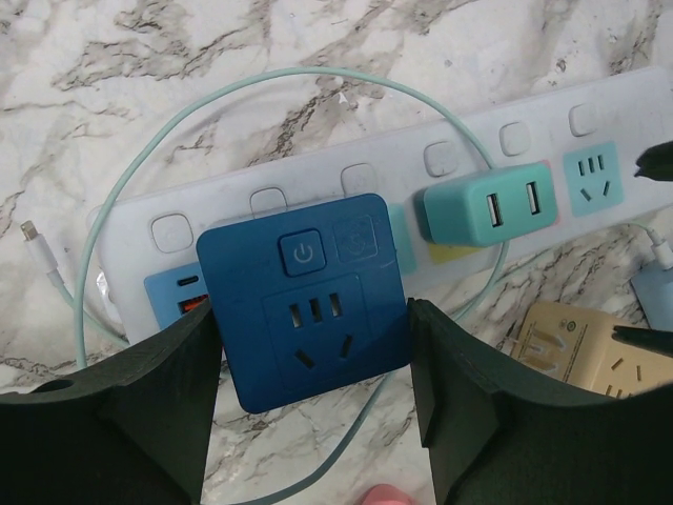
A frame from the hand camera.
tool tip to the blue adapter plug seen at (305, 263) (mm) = 30
